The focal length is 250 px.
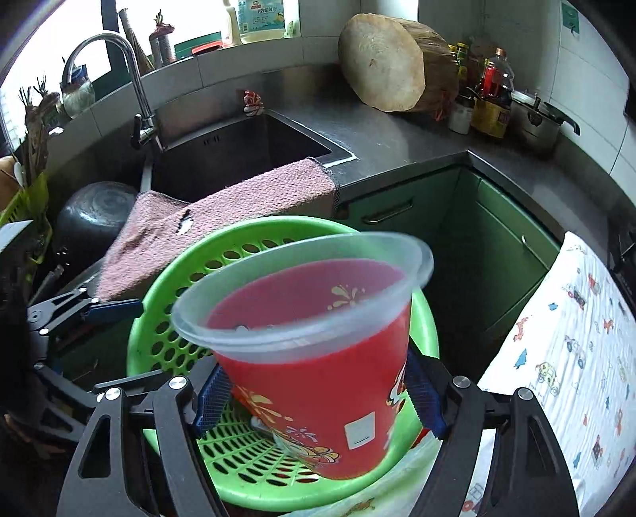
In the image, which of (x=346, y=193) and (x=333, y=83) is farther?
(x=333, y=83)

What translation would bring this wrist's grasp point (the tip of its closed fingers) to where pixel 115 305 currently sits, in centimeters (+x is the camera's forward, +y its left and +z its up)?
(2.6, 17.4, 0.6)

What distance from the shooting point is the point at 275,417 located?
8.2 centimetres

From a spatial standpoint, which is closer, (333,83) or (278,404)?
(278,404)

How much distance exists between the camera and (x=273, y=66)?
1.746 ft

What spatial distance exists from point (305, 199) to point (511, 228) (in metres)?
0.467

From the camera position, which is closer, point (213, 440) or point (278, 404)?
point (278, 404)

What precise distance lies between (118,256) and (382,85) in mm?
691

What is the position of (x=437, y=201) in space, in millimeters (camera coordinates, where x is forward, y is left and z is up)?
(513, -285, 165)

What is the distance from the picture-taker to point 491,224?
0.469 meters

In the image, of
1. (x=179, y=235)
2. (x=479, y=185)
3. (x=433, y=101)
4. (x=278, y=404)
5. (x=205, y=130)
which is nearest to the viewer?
(x=278, y=404)

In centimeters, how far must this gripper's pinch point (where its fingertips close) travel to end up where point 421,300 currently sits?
10.5

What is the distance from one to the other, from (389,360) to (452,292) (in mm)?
728

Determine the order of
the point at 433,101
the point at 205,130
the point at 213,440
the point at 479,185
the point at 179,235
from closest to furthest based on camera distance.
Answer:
1. the point at 213,440
2. the point at 179,235
3. the point at 433,101
4. the point at 479,185
5. the point at 205,130

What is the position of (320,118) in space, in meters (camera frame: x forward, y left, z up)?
(0.514, -0.007, 0.371)

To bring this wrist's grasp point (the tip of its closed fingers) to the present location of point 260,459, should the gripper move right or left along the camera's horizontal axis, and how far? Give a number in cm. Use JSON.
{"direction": "left", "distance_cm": 5.8}

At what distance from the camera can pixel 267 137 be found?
606 mm

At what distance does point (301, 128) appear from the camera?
47.2cm

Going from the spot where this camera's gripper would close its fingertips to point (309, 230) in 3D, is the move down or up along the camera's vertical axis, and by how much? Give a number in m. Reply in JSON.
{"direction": "up", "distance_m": 0.078}

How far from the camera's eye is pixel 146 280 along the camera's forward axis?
0.253 meters

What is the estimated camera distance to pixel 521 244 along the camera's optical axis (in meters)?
0.408

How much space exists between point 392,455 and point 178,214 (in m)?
0.372

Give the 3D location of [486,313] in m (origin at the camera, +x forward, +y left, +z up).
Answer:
(0.577, -0.490, -0.124)

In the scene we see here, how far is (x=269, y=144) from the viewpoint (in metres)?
0.623

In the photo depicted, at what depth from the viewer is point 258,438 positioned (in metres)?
0.266

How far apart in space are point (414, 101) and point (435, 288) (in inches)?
22.67

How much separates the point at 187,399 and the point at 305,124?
0.567 meters
